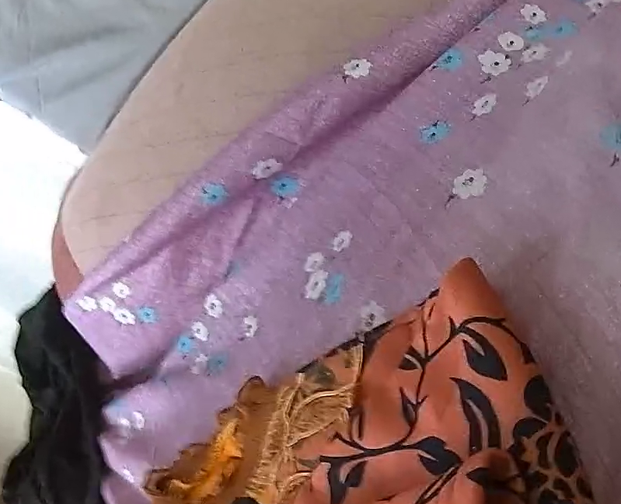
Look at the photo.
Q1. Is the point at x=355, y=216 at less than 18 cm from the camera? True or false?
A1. False

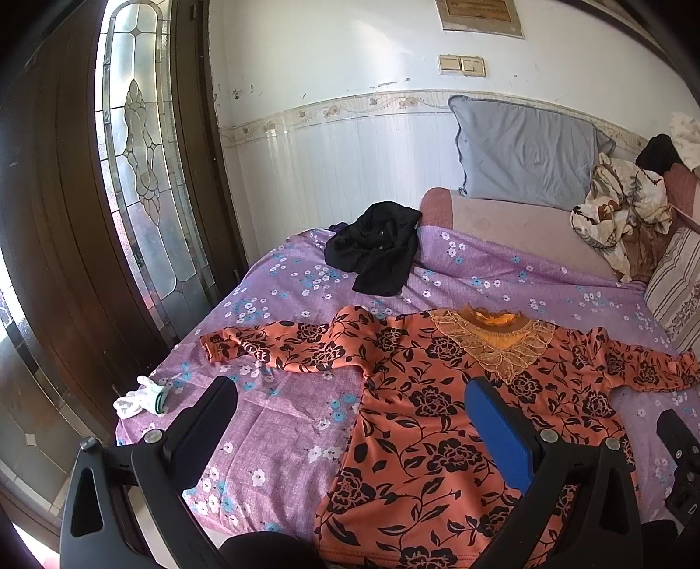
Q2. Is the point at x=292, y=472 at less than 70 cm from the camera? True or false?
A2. True

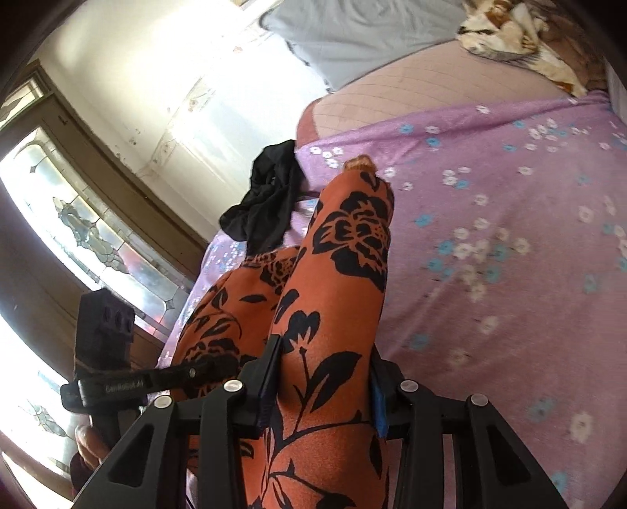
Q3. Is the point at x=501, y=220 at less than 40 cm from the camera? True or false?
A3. True

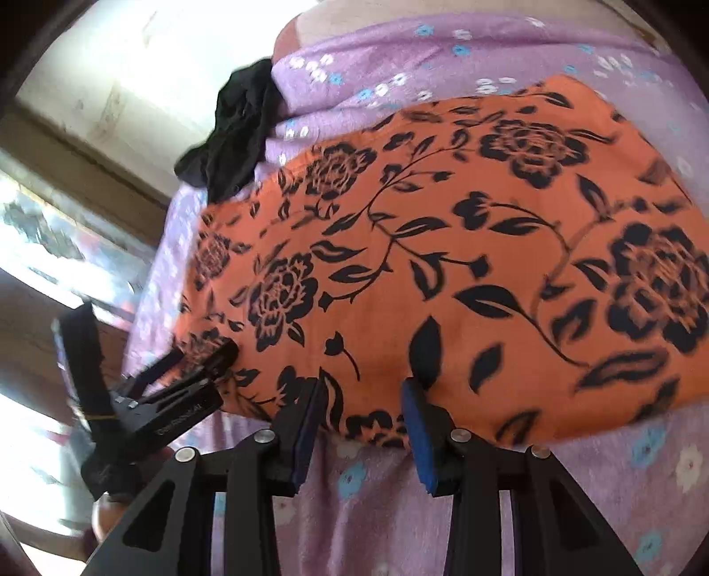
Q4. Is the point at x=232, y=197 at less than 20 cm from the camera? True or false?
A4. False

